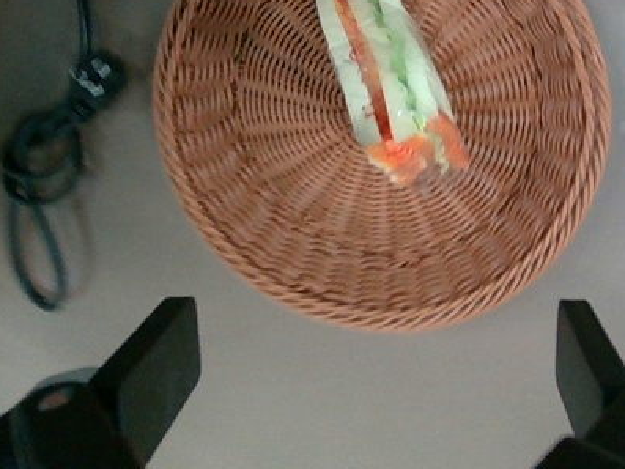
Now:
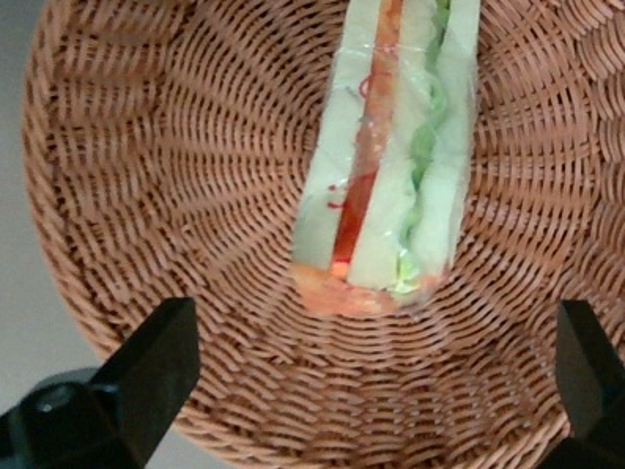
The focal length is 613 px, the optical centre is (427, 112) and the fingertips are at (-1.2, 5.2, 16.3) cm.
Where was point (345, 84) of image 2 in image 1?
[342, 59]
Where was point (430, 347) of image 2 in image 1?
[460, 226]
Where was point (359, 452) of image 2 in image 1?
[423, 299]
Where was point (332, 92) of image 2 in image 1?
[337, 66]
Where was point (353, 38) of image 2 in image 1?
[332, 36]
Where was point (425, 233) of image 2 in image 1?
[421, 100]
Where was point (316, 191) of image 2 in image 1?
[356, 113]
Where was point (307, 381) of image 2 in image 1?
[377, 265]
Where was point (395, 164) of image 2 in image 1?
[387, 79]
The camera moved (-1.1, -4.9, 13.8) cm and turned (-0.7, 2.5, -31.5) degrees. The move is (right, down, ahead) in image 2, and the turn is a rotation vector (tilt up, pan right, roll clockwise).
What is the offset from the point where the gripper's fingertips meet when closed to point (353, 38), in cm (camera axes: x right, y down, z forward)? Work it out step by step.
In image 1: (332, 36)
Lens distortion: small
Without the rotation = (332, 36) rotated by (0.7, -2.5, 31.5) degrees = (362, -18)
Disparity in y = -18 − 38 = -56 px
Pixels from centre = -18 − 112 = -130 px
Depth = (focal length × move down − pixels from centre × move ahead) / disparity = (613 × (-4.9) − (-130) × 13.8) / (-56) = (-3003.7 − (-1794)) / (-56) = -1209.7 / (-56) = 21.6 cm
Right of the camera = (x − centre x) × depth / focal length = (353 − 427) × 21.6 / 613 = -2.6 cm
Down from the camera = (y − centre y) × depth / focal length = (38 − 112) × 21.6 / 613 = -2.6 cm
From the fingertips = (right, down, depth) − fingertips = (-2.6, -2.6, 21.6) − (-1.2, 5.2, 16.3) = (-1.4, -7.8, 5.3) cm
Would closing now pinch that exact spot? no
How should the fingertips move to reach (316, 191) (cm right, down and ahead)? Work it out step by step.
In image 1: (356, 113)
Lens distortion: small
Without the rotation = (356, 113) rotated by (0.7, -2.5, 31.5) degrees = (342, 61)
Disparity in y = 61 − 191 = -130 px
Pixels from centre = 61 − 112 = -51 px
Depth = (focal length × move down − pixels from centre × move ahead) / disparity = (613 × (-4.9) − (-51) × 13.8) / (-130) = (-3003.7 − (-703.8)) / (-130) = -2299.9 / (-130) = 17.7 cm
Right of the camera = (x − centre x) × depth / focal length = (316 − 427) × 17.7 / 613 = -3.2 cm
Down from the camera = (y − centre y) × depth / focal length = (191 − 112) × 17.7 / 613 = 2.3 cm
From the fingertips = (right, down, depth) − fingertips = (-3.2, 2.3, 17.7) − (-1.2, 5.2, 16.3) = (-2.0, -2.9, 1.4) cm
Would closing now pinch that exact spot? no
